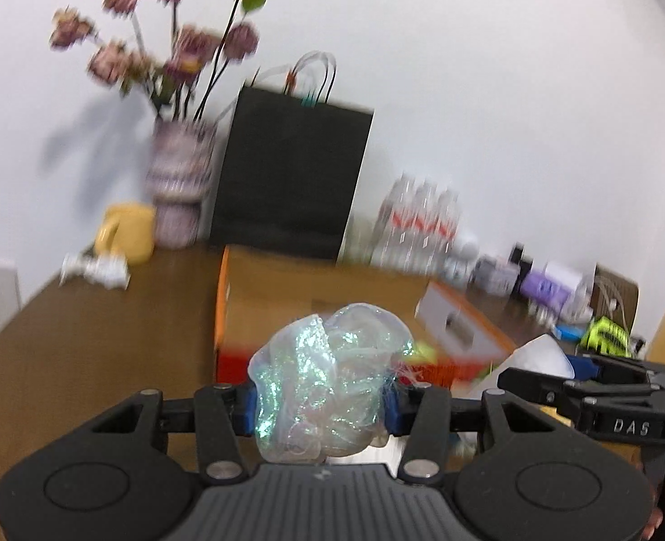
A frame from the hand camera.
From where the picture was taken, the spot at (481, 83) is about 71 cm away.
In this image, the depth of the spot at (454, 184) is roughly 80 cm.
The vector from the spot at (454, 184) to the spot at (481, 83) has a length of 29 cm.
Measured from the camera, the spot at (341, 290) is 51 cm away.
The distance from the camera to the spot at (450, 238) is 79 cm.
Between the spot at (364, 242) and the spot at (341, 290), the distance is 27 cm.
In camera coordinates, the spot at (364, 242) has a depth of 75 cm.
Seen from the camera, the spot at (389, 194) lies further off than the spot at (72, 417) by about 58 cm.
